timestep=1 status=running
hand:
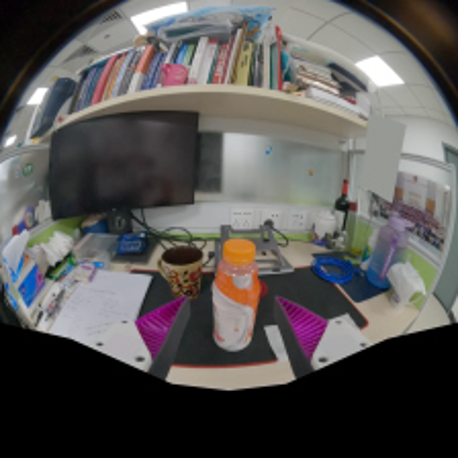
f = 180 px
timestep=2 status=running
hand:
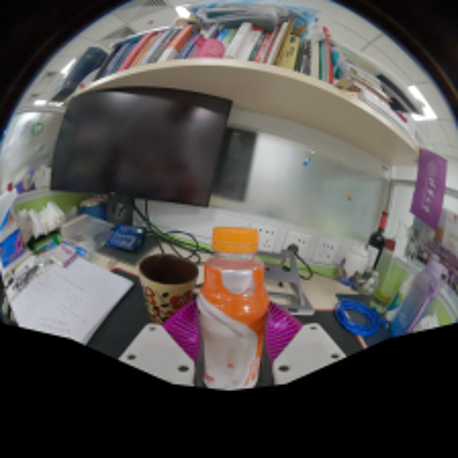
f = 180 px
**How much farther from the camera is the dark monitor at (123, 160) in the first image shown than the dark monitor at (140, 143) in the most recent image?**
6.1 centimetres

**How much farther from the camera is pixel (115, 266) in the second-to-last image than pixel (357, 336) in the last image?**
20.9 centimetres

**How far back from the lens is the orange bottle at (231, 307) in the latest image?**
10.3 centimetres

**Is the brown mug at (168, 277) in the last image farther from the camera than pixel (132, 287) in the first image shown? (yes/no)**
no

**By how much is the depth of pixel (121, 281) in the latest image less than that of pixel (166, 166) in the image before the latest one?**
20.8 centimetres

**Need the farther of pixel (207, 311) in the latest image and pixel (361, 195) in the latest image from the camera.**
pixel (361, 195) in the latest image

